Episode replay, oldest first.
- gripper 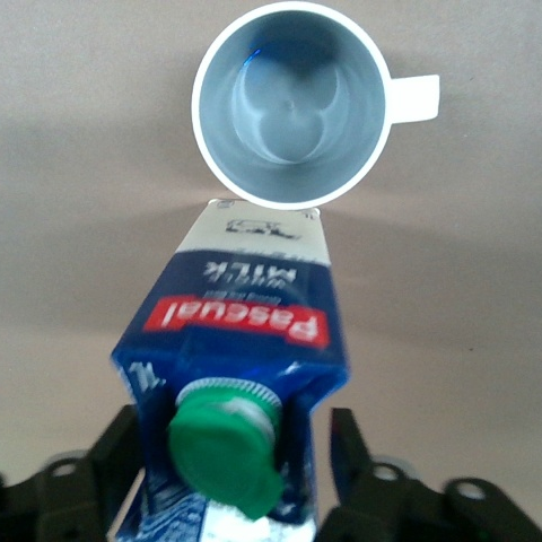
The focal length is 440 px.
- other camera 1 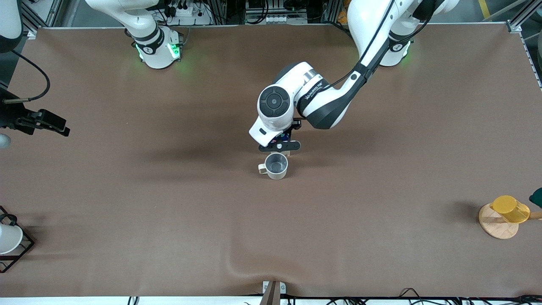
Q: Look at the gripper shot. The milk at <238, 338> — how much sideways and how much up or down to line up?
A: Right by 0cm; up by 5cm.
